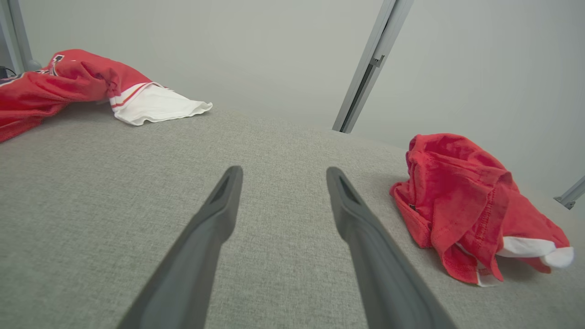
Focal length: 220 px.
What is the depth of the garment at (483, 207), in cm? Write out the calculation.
Actual size ~ 9.9 cm
Endpoints: (436, 251), (514, 180)
Apparent size = sqrt((514 - 436)**2 + (251 - 180)**2) = 105 px
Depth = focal length * actual size / apparent size = 220 * 9.9 / 105 = 20.7 cm
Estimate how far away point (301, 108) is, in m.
0.732
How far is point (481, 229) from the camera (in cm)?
20.5
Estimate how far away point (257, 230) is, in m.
0.202
